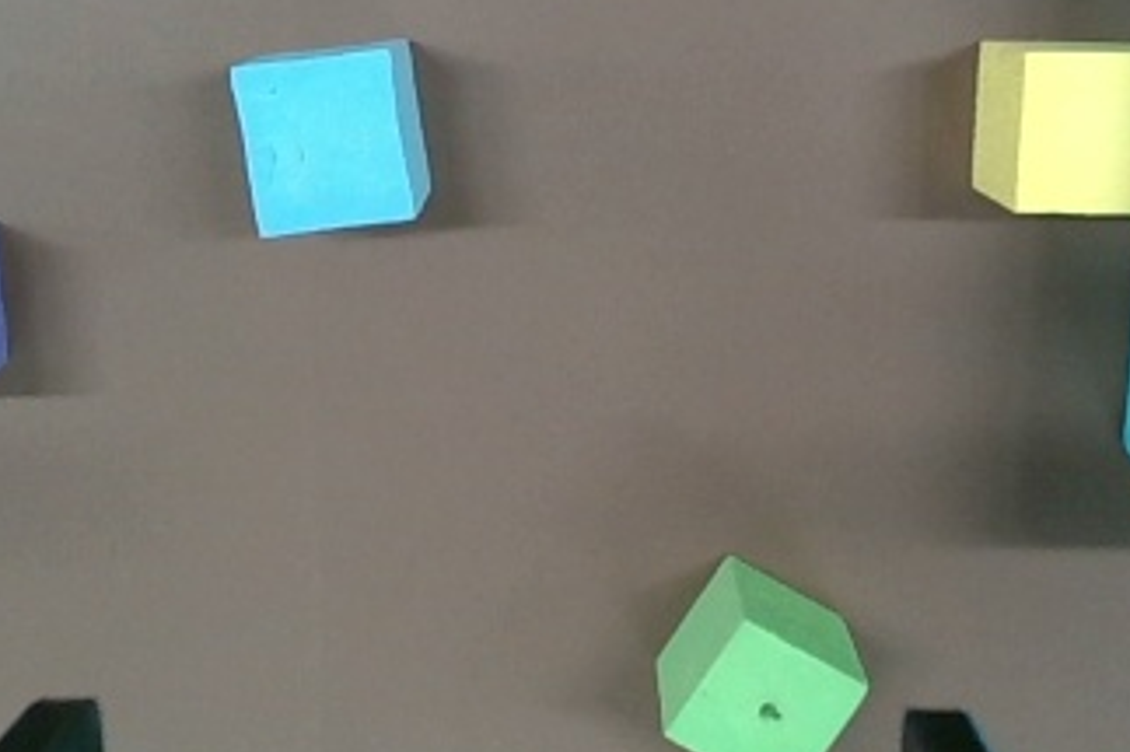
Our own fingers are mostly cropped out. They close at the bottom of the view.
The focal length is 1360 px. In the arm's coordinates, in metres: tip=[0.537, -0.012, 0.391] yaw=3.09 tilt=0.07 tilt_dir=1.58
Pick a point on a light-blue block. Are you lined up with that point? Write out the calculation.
Light-blue block: pixel (327, 117)
Going straight down, the gripper lands at: (562, 217)
Gap right in the image ~ -0.083 m
Gap up in the image ~ 0.048 m
Image right, in the arm's axes = (cos(yaw), sin(yaw)) = (cos(3.09), sin(3.09)) = (-0.999, 0.052)
Image up, in the arm's axes = (-sin(yaw), cos(yaw)) = (-0.052, -0.999)
Move = gap right * image right + gap up * image up = -0.083 * (-0.999, 0.052) + 0.048 * (-0.052, -0.999) = (0.080, -0.052) m
Target = tip + move = (0.537, -0.012) + (0.080, -0.052) = (0.617, -0.064) m
Length of the move = sqrt(0.080**2 + (-0.052)**2) = 0.095 m
Lined up (within 0.02 m)? 0.095 >= 0.02, so no
